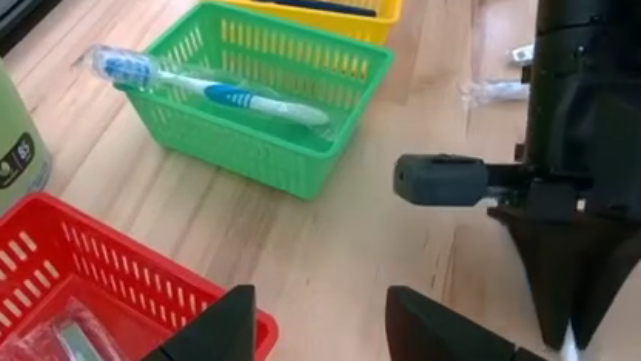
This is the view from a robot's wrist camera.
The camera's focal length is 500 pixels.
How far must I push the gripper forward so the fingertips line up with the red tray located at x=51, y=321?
Approximately 13.9 cm.
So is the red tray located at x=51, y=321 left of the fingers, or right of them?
Should be left.
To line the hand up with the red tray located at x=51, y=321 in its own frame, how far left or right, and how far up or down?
Shift 13.4 cm left and 8.6 cm down.
